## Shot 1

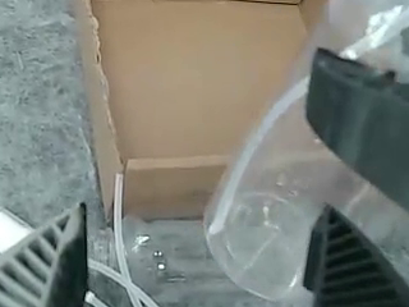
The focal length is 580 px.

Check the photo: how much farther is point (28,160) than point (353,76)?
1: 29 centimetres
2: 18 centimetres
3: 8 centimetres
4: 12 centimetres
2

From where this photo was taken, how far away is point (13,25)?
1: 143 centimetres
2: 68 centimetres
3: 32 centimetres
3

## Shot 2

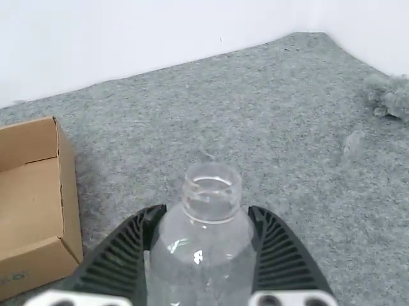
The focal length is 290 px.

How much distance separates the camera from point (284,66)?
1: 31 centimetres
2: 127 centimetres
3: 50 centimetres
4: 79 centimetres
3

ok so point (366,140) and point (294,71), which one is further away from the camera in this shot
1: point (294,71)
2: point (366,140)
1

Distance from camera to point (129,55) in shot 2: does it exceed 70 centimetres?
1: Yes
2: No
2

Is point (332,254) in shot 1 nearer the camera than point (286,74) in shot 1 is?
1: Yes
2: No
1

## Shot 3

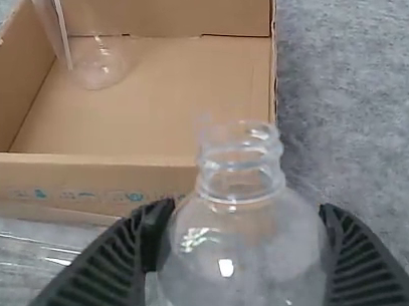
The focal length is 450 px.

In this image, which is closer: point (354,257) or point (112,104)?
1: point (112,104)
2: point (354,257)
2

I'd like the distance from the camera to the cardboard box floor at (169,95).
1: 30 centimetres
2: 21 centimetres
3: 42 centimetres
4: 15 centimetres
1

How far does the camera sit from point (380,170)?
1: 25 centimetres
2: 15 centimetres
1

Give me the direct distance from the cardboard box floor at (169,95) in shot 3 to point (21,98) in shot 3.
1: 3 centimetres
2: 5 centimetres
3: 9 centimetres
3

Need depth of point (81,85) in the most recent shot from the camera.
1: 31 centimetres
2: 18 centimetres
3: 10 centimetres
1

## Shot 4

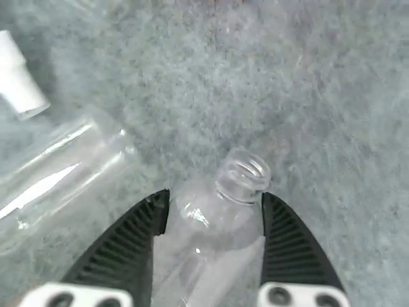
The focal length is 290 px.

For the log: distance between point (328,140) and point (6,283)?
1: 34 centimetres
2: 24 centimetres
2

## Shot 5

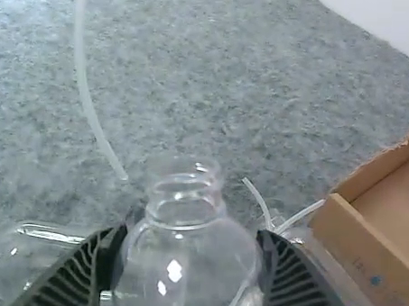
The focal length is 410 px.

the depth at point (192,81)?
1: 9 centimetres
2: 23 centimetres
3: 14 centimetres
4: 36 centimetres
4

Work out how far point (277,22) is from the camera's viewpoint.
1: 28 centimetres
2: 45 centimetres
2

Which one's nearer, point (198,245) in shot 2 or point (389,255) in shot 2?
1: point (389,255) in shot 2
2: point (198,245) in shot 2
2

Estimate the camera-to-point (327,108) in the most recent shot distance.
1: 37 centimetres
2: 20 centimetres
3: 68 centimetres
1

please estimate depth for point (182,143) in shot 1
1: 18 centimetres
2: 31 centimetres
2

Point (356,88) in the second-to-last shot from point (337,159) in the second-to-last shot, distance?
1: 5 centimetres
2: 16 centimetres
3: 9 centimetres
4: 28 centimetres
1

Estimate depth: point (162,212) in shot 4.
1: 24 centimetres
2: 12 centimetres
2

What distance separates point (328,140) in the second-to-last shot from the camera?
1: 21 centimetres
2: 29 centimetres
1

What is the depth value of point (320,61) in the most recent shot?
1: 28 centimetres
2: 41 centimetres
2

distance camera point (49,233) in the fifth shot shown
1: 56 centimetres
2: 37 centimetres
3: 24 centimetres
3

